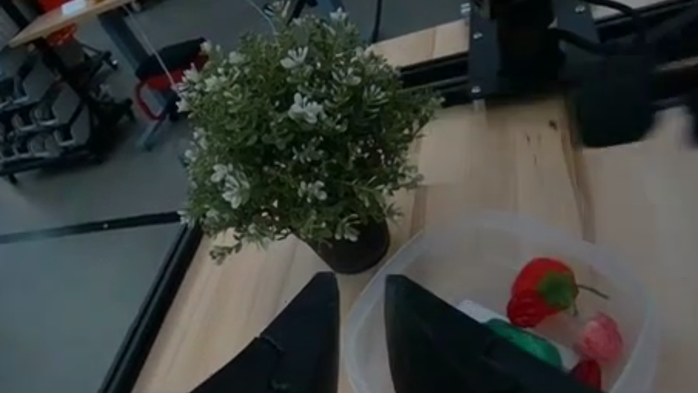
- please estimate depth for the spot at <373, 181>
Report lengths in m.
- 0.33 metres.
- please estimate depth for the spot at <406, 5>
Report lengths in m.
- 2.62 metres.
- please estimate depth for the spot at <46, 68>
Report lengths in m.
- 2.67 metres.
